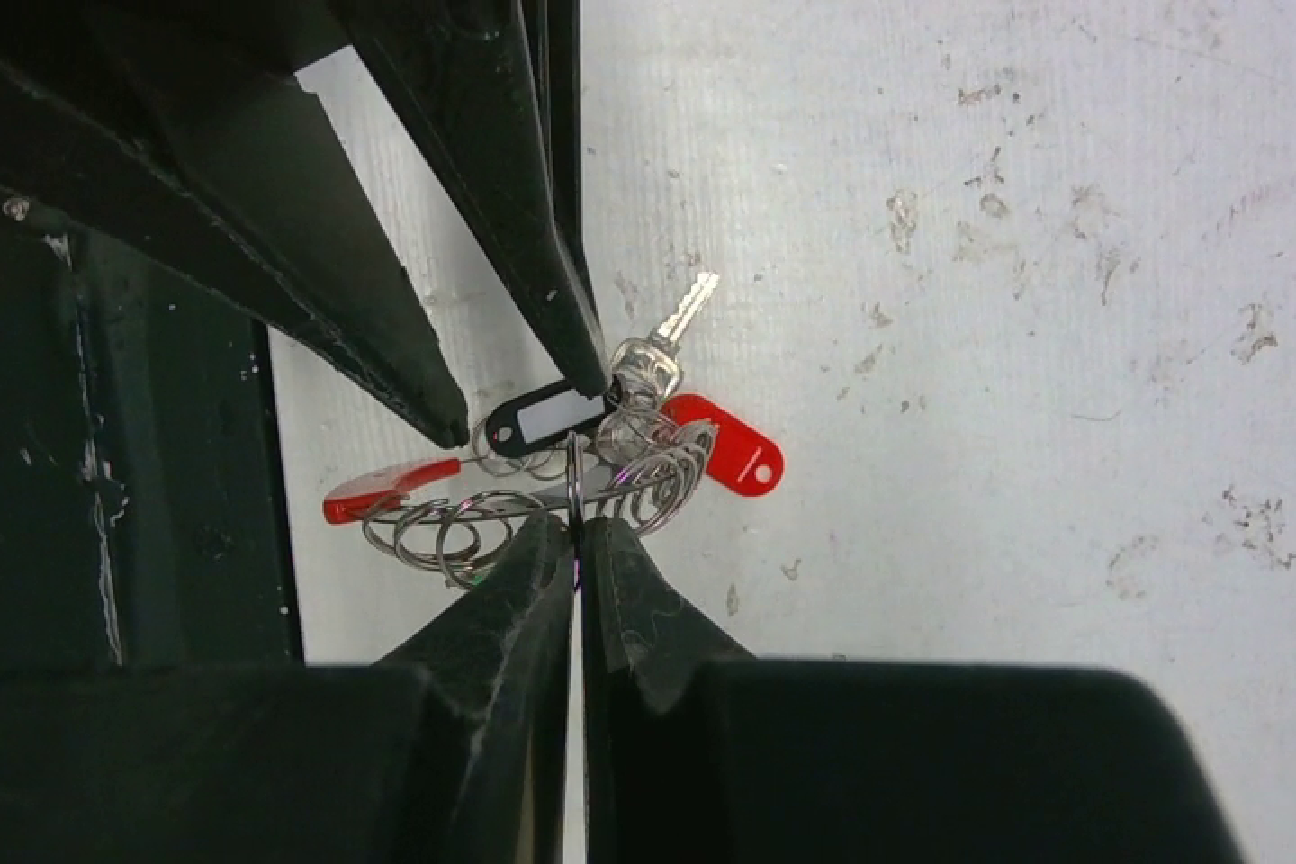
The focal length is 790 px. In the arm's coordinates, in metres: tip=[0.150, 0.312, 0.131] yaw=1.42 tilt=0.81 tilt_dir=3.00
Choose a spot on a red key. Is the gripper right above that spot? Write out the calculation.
Red key: pixel (747, 458)
Where the gripper would land: (585, 458)
Error right in the image ≈ 0.058 m
Error up in the image ≈ 0.000 m
Image right, in the arm's axes = (cos(yaw), sin(yaw)) = (cos(1.42), sin(1.42)) = (0.150, 0.989)
Image up, in the arm's axes = (-sin(yaw), cos(yaw)) = (-0.989, 0.150)
Move = error right × image right + error up × image up = 0.058 × (0.150, 0.989) + 0.000 × (-0.989, 0.150) = (0.009, 0.057) m
New position = tip + move = (0.150, 0.312) + (0.009, 0.057) = (0.159, 0.369) m
Distance to move = √(0.009² + 0.057²) = 0.058 m
Lined up (within 0.02 m)? 0.058 ≥ 0.02, so no
